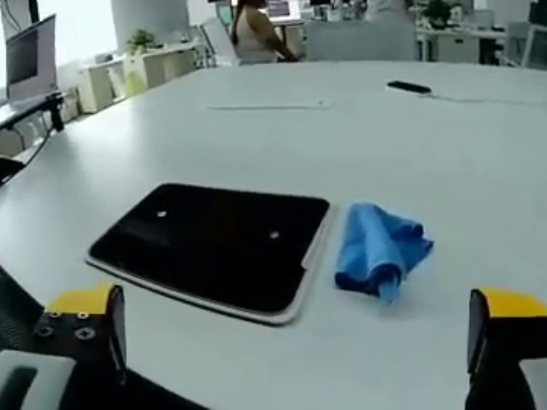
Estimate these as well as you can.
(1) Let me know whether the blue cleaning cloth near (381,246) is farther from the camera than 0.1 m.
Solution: yes
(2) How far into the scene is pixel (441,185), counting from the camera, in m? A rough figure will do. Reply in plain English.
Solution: The camera is separated from pixel (441,185) by 0.33 m.
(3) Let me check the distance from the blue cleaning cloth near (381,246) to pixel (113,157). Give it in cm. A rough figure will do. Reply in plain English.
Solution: Going straight from the blue cleaning cloth near (381,246) to pixel (113,157) covers 50 cm.
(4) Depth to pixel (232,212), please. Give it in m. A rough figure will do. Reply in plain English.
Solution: Pixel (232,212) lies at roughly 0.34 m from the camera.
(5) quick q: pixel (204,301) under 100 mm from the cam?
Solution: no
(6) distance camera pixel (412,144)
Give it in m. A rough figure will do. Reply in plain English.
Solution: From the lens, pixel (412,144) is about 0.43 m away.
